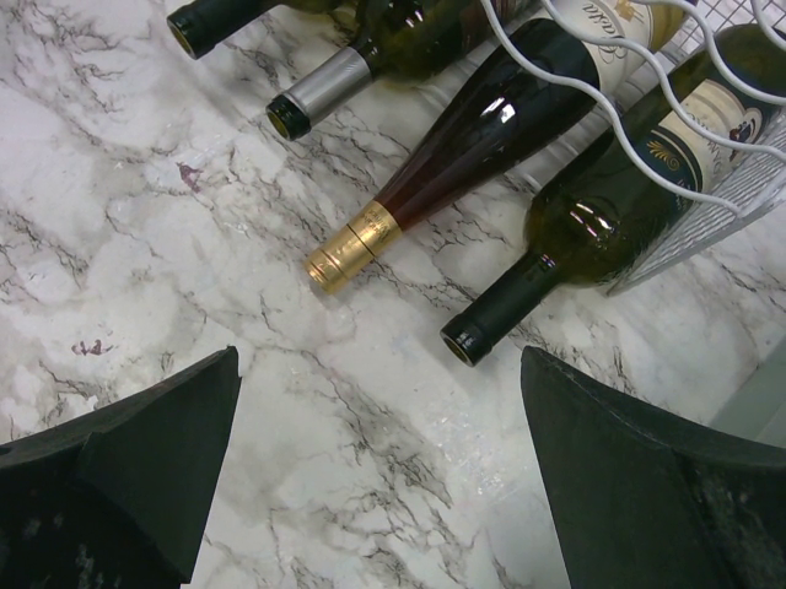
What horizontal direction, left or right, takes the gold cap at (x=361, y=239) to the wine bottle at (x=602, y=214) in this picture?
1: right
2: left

1

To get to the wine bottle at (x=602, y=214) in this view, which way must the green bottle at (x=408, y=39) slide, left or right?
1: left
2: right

2

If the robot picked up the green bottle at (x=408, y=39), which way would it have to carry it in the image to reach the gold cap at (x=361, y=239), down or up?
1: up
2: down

2

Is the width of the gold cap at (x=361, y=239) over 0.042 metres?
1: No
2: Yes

1

